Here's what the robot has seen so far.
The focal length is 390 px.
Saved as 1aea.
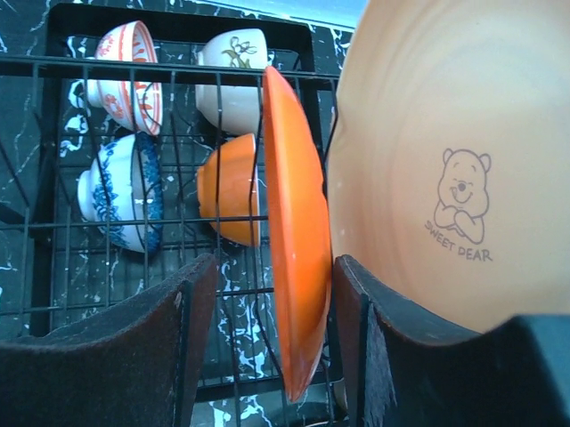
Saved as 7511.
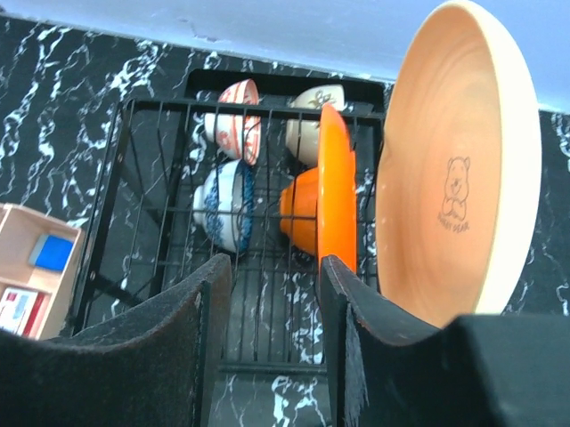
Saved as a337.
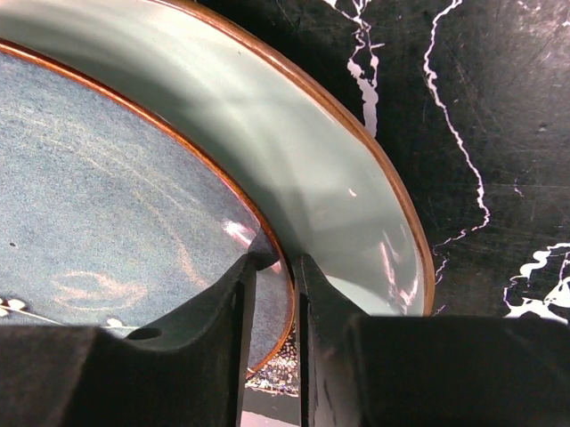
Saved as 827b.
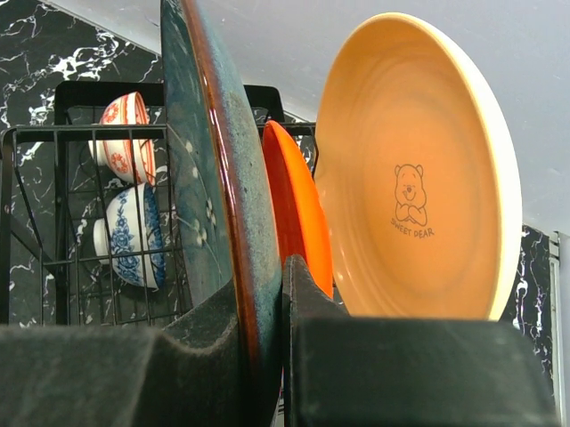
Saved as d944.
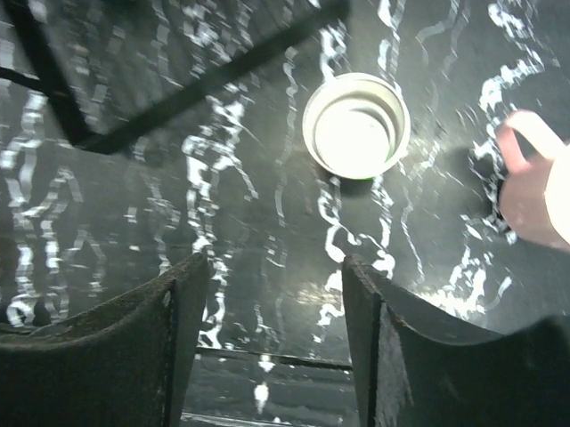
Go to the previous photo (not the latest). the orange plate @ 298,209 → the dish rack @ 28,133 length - 18.9 centimetres
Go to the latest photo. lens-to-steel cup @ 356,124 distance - 36.2 centimetres
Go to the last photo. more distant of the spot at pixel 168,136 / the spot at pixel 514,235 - the spot at pixel 168,136
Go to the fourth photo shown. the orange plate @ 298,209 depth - 18.9 centimetres
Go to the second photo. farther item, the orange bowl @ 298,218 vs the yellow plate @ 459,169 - the orange bowl
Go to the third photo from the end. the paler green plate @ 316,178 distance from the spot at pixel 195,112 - 4.2 centimetres
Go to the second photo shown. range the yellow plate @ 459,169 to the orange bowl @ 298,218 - 21.7 centimetres
